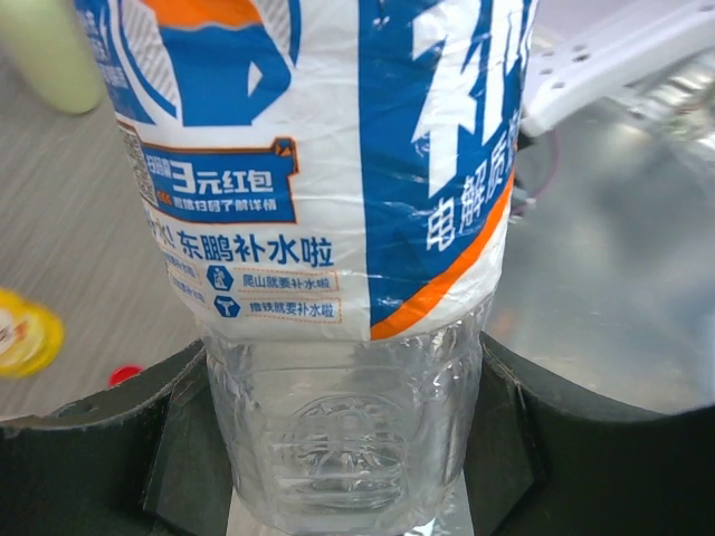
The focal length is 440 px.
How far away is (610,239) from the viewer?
1.943ft

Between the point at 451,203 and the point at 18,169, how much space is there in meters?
0.523

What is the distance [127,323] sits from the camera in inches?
16.49

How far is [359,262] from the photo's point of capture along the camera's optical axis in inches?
2.61

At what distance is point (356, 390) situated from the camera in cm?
8.5

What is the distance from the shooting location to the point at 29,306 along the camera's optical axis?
34.7 cm

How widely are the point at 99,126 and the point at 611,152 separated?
67.6 centimetres

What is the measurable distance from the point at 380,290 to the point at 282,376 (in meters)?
0.028

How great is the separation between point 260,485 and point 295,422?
2.4 centimetres

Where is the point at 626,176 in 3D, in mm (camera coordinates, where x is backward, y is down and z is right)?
(-634, -136, 390)

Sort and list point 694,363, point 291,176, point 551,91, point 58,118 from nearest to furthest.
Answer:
1. point 291,176
2. point 551,91
3. point 58,118
4. point 694,363

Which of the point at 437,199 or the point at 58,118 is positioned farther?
the point at 58,118

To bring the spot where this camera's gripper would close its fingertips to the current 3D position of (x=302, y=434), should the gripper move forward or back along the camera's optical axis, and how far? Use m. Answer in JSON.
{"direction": "back", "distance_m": 0.058}

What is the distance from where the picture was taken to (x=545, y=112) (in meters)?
0.398

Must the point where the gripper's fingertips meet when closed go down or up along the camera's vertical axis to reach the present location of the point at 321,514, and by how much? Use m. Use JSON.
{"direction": "down", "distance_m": 0.039}

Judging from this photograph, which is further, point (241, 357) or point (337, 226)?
point (241, 357)

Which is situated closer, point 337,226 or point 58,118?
point 337,226

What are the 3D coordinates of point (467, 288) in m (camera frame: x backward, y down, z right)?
(-0.074, 0.003, 0.018)

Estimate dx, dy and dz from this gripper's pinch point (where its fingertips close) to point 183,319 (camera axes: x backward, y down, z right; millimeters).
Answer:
(-283, 31, -169)

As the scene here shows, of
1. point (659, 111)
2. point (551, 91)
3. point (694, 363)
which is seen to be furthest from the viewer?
point (659, 111)

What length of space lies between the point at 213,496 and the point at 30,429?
0.069 meters

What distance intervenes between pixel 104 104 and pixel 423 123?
1.751 ft

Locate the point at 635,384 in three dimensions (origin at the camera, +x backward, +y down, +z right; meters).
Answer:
(-0.535, 0.141, 0.340)

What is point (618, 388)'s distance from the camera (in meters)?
0.528

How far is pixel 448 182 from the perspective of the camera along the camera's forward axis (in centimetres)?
6.2

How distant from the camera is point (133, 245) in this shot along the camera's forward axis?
1.449 feet

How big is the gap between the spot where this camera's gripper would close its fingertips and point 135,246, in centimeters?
37.0
